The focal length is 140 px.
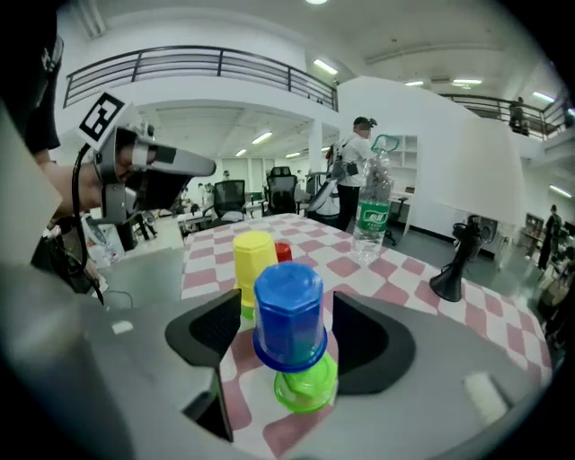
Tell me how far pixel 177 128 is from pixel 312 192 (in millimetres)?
3543

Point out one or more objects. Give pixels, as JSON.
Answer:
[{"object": "green cup", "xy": [305, 389]}]

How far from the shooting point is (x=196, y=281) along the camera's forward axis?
0.28 metres

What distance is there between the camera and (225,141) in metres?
3.86

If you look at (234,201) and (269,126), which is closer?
(234,201)

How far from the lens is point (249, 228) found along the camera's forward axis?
1.969ft

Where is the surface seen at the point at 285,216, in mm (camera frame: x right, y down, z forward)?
(0, -55, 763)

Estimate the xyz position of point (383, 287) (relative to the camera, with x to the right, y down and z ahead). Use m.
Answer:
(0.213, 0.136, 0.243)

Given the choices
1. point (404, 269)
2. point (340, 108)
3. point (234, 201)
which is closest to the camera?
point (404, 269)

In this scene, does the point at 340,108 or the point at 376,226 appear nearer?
the point at 376,226

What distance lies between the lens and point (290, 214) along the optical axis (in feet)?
2.59

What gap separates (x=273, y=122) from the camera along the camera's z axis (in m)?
3.04

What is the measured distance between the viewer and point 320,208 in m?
2.45

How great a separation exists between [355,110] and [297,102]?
137.3cm

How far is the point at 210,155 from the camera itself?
4556 mm

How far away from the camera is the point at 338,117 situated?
272.8cm

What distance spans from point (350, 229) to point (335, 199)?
0.62m

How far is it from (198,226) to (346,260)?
8.143 feet
